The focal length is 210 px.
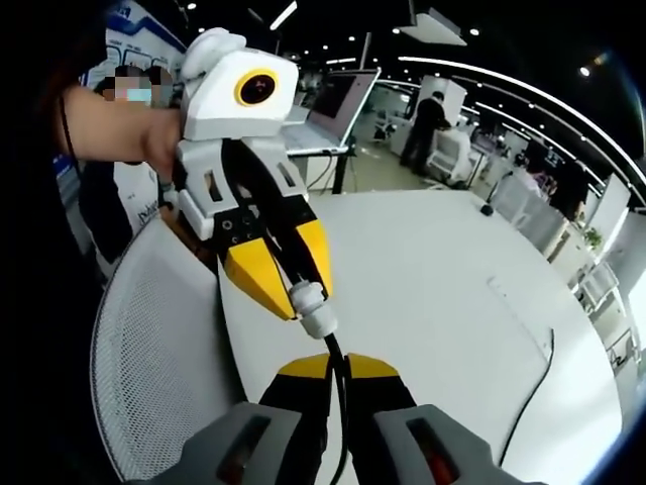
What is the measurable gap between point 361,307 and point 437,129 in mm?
2772

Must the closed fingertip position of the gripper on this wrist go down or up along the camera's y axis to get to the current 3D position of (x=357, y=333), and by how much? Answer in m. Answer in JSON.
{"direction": "down", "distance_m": 0.066}

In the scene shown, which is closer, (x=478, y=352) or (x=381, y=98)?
(x=478, y=352)

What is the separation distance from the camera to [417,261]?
1.515ft

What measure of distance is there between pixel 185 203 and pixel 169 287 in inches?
7.79

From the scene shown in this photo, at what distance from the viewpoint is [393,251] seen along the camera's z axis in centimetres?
47.3

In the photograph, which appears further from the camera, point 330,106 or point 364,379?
point 330,106

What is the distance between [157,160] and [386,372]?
21.0 centimetres

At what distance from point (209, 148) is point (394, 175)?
3075mm

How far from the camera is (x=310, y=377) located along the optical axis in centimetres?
7.7

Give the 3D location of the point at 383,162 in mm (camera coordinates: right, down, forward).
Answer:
(835, -1451, 3220)

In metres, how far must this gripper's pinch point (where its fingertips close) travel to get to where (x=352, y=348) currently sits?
0.189

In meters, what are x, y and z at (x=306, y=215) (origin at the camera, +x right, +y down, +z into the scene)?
(-0.016, -0.023, 0.136)

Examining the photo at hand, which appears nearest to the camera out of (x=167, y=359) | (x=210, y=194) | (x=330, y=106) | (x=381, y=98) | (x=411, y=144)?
(x=210, y=194)

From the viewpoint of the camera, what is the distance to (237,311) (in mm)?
307

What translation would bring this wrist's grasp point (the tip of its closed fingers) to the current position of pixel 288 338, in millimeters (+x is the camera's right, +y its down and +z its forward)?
(-68, 67, 165)

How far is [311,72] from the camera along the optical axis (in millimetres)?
3467

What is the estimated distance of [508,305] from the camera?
392 mm

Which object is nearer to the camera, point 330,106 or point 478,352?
point 478,352

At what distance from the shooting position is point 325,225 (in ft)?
1.649

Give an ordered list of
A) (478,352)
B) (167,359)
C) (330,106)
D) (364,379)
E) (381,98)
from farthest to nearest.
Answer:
(381,98) → (330,106) → (478,352) → (167,359) → (364,379)

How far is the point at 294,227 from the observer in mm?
127

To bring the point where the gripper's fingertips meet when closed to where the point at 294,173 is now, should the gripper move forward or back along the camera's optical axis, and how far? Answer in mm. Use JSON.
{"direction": "forward", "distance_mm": 23}

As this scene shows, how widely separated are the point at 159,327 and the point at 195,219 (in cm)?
18.8

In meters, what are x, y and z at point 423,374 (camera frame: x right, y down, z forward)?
(0.141, 0.189, 0.268)

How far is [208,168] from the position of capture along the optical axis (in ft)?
0.368

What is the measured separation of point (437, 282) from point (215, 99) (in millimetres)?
473
